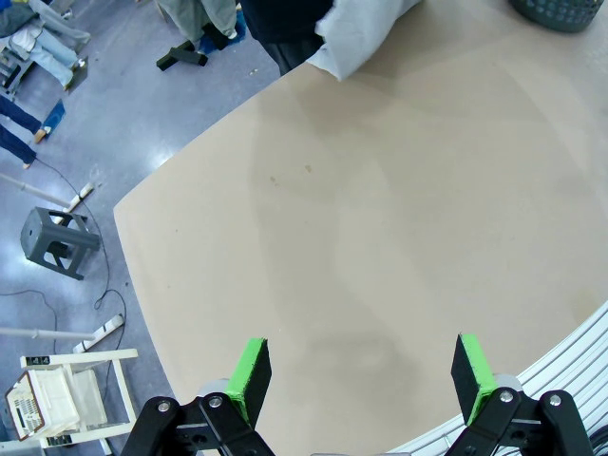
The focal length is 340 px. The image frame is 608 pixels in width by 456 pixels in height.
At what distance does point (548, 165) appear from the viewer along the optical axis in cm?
38.4

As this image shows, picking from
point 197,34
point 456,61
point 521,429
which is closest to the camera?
point 521,429

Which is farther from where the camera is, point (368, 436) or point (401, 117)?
point (401, 117)

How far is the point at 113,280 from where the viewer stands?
5.600 feet

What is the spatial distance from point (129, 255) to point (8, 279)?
276.8 cm

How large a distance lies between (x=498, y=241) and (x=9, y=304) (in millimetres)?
3263

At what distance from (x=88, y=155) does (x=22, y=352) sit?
1.628 meters

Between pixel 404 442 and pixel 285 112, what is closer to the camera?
pixel 404 442

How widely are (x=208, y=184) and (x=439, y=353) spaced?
1.403 ft

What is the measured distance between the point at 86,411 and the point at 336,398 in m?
1.669

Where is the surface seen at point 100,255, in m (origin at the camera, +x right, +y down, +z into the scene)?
(-1.204, 0.134, 1.786)

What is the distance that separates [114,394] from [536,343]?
1891 mm

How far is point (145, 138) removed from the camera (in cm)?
186.8

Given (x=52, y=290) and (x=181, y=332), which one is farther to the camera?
(x=52, y=290)

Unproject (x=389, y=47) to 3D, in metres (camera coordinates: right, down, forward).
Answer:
(0.143, -0.308, 0.501)

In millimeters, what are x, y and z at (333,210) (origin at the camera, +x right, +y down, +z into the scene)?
(41, -30, 467)

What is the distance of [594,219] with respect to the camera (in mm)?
348

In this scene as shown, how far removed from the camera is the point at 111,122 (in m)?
2.035

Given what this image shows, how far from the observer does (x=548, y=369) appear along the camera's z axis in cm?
33.0

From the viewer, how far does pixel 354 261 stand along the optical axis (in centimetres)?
44.2

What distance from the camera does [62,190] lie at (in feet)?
6.777

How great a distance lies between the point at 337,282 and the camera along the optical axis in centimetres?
44.3

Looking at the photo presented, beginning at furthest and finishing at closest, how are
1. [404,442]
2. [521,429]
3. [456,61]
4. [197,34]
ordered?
[197,34]
[456,61]
[404,442]
[521,429]
